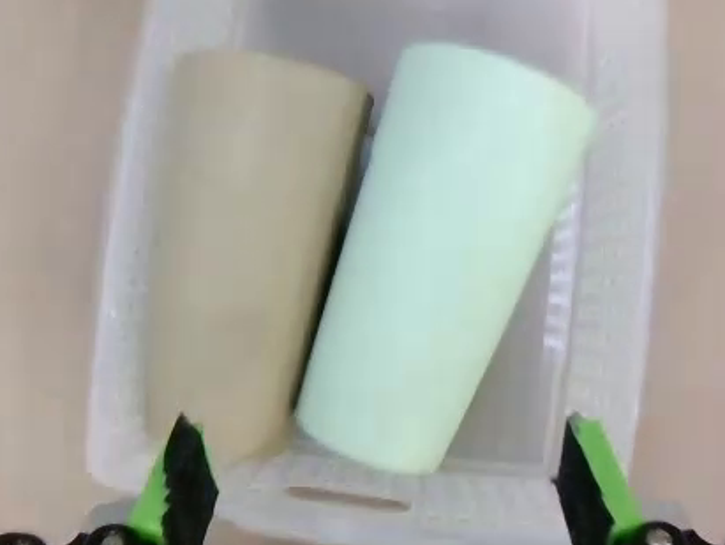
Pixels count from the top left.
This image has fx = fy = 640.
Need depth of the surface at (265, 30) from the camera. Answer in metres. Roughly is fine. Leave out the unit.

0.32

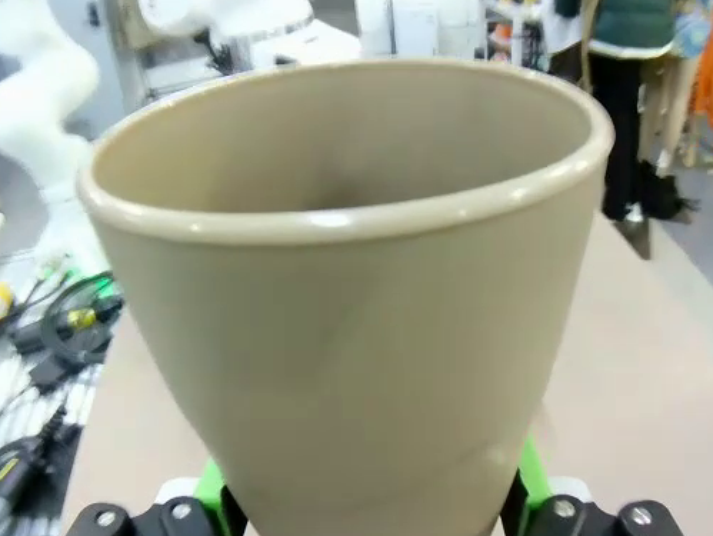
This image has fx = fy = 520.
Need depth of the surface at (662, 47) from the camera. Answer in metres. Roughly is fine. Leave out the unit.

1.47

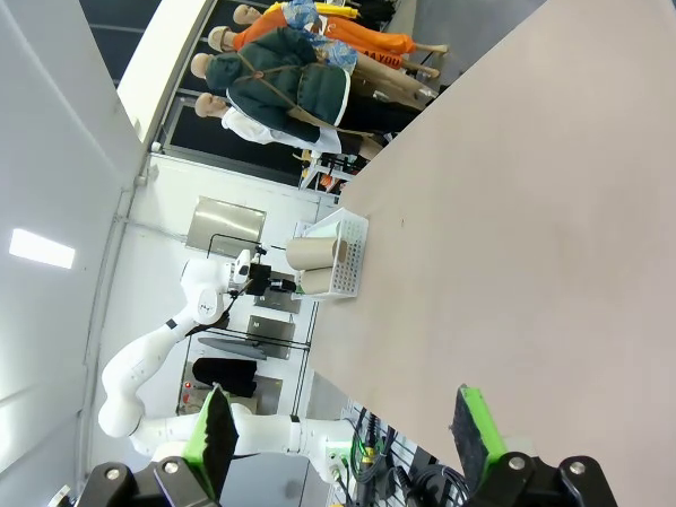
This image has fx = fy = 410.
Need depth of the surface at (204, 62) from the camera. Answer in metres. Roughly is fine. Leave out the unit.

2.03

